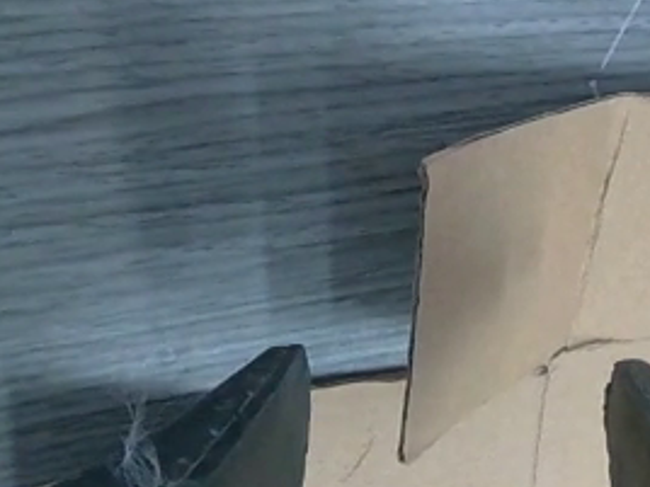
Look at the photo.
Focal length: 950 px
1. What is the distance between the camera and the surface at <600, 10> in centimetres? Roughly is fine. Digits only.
18
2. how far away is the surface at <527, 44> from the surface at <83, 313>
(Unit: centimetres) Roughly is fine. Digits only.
9
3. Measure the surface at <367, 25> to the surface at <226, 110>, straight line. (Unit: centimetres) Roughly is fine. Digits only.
3
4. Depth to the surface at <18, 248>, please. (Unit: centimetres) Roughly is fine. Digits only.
16
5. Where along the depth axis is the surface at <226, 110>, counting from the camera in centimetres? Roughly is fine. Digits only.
16
